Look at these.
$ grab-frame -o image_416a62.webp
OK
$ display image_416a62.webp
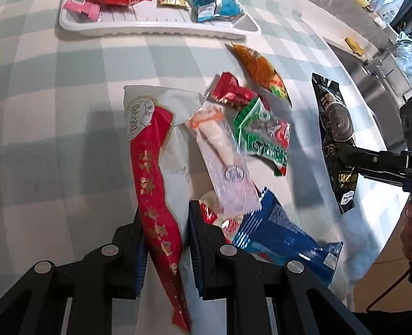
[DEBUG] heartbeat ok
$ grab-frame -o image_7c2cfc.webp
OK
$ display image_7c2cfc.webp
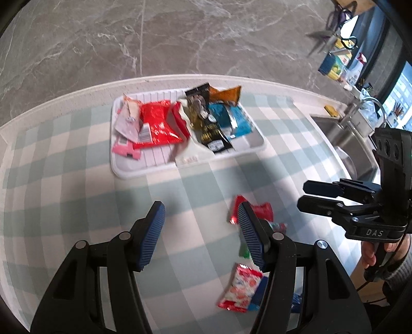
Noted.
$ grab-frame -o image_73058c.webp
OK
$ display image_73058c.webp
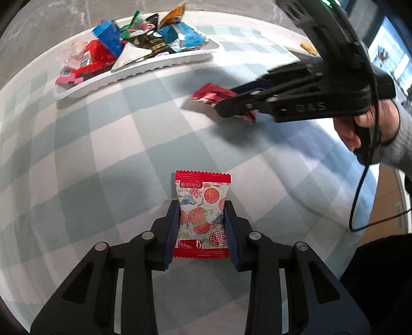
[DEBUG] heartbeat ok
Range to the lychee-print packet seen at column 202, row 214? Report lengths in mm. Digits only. 112
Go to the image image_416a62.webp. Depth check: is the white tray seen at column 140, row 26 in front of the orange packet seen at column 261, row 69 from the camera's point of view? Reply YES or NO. YES
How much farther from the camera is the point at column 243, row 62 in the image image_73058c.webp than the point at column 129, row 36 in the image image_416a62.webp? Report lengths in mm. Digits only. 37
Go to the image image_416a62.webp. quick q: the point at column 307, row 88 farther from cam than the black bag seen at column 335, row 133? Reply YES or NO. YES
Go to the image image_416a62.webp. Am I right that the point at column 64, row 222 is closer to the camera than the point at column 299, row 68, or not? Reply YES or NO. YES
